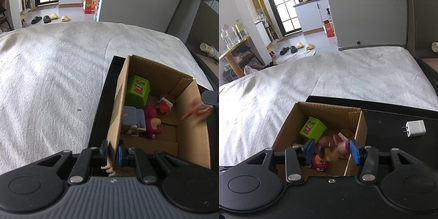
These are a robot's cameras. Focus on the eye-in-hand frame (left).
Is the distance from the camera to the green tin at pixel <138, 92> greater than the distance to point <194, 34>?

nope

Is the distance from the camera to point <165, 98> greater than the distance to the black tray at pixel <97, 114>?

yep

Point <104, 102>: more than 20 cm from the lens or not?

yep

